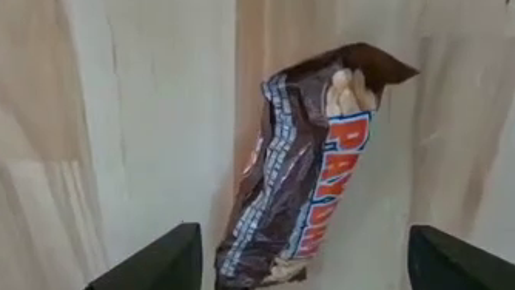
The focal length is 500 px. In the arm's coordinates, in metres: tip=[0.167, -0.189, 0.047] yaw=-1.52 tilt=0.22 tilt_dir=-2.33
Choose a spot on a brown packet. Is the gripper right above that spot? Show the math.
Brown packet: pixel (321, 93)
Spot straight below the gripper: (277, 162)
Gap right in the image ≈ 0.011 m
Gap up in the image ≈ 0.021 m
Image right, in the arm's axes = (cos(yaw), sin(yaw)) = (cos(-1.52), sin(-1.52)) = (0.051, -0.999)
Image up, in the arm's axes = (-sin(yaw), cos(yaw)) = (0.999, 0.051)
Move = gap right × image right + gap up × image up = 0.011 × (0.051, -0.999) + 0.021 × (0.999, 0.051) = (0.022, -0.010) m
New position = tip + move = (0.167, -0.189) + (0.022, -0.010) = (0.189, -0.199) m
Distance to move = √(0.022² + (-0.010)²) = 0.024 m
Lined up (within 0.02 m)? 0.024 ≥ 0.02, so no
